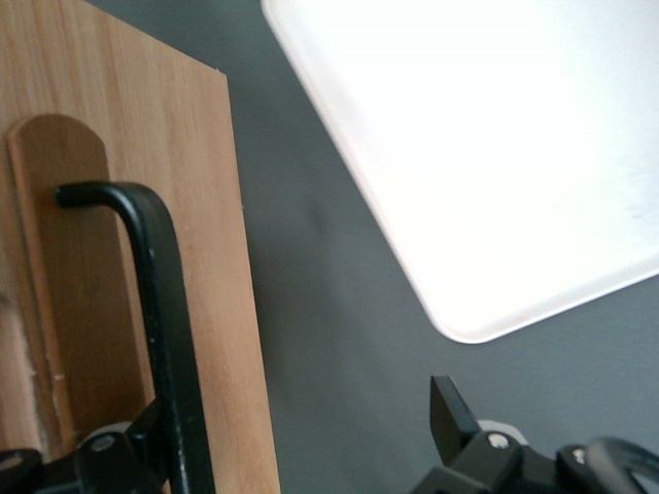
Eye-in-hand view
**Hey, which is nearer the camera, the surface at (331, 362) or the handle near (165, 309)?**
Measured from the camera, the closer of the surface at (331, 362) and the handle near (165, 309) is the handle near (165, 309).

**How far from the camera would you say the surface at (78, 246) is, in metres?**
The depth of the surface at (78, 246) is 0.121 m.

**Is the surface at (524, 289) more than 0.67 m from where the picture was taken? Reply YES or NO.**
NO

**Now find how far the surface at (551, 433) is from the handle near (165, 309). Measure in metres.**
The handle near (165, 309) and the surface at (551, 433) sit about 0.375 m from each other.

